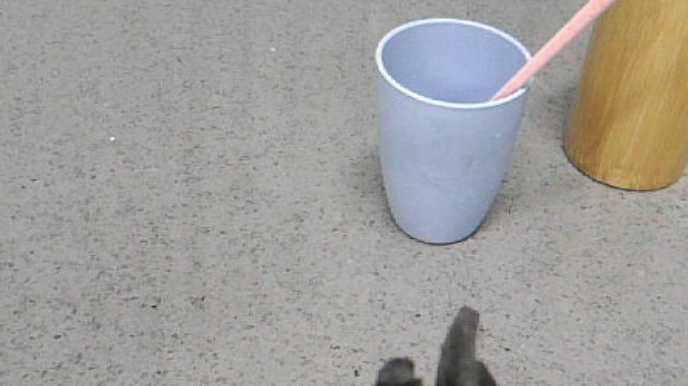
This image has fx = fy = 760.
**Question:** How wide does the cup at [447, 139] measure? (in cm) Reply in plain English.
**Answer:** A gripper closing on the cup at [447, 139] needs an opening of about 6.8 cm.

**Question:** Quick question, how long is the cup at [447, 139]? (in cm) Reply in plain English.
**Answer:** Taking its longest dimension, the cup at [447, 139] measures about 11.9 cm.

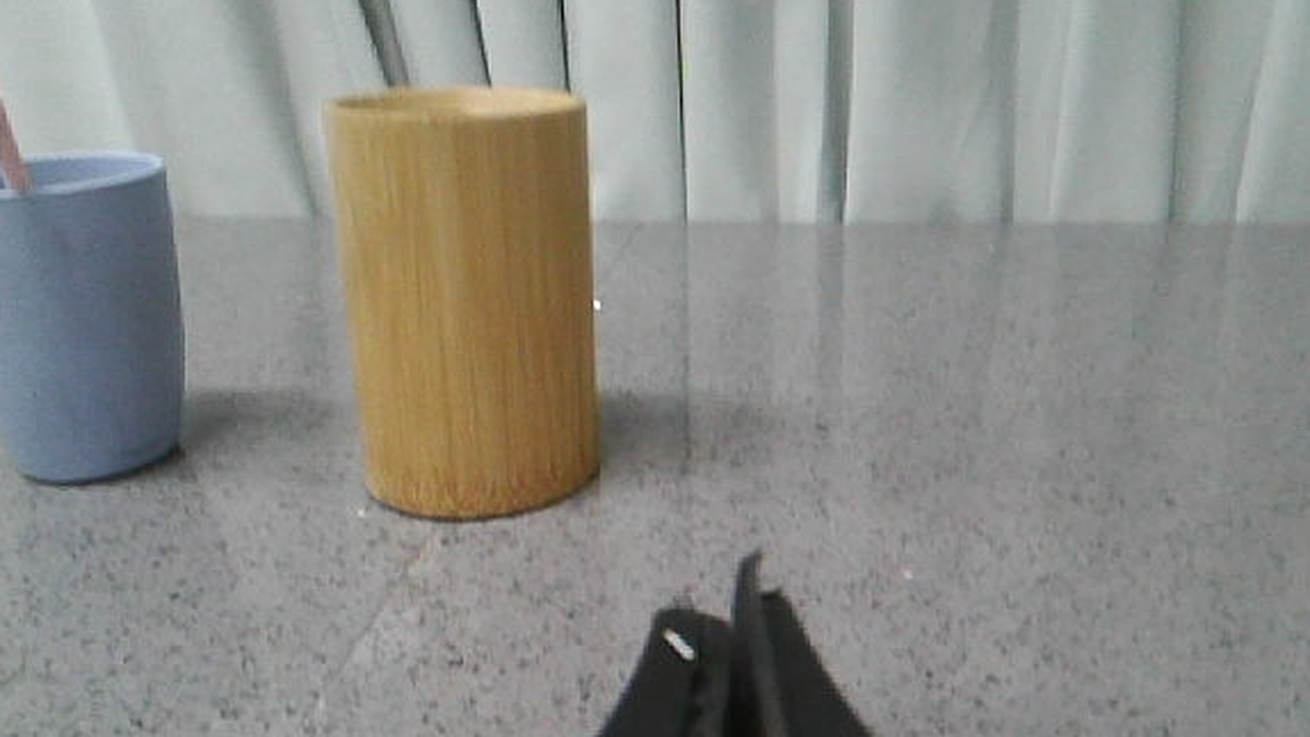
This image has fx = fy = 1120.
**Question:** How wide does the bamboo-coloured cylinder measure? (in cm) Reply in plain English.
**Answer:** A gripper closing on the bamboo-coloured cylinder needs an opening of about 7.5 cm.

**Question:** Quick question, how long is the bamboo-coloured cylinder? (in cm) Reply in plain English.
**Answer:** Taking its longest dimension, the bamboo-coloured cylinder measures about 14.8 cm.

